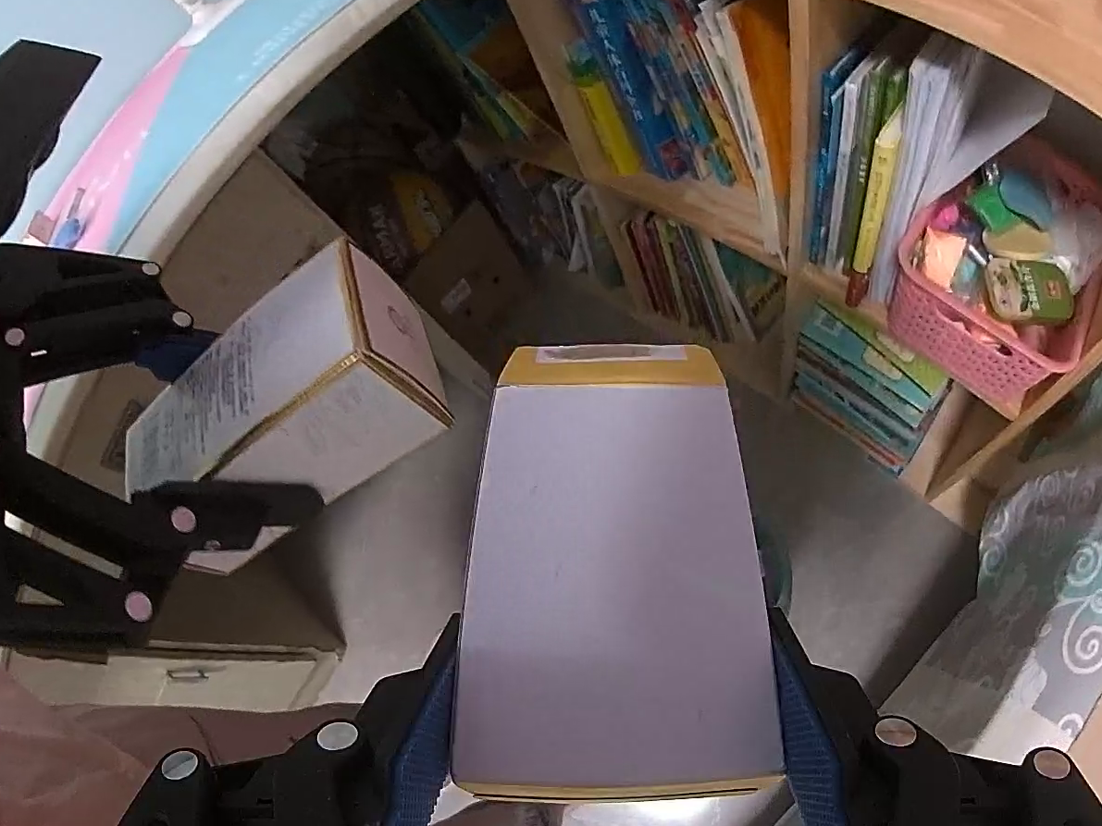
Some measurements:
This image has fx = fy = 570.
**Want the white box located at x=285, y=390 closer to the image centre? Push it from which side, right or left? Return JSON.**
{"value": "left"}

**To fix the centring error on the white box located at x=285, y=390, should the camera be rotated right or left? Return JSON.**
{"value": "left"}

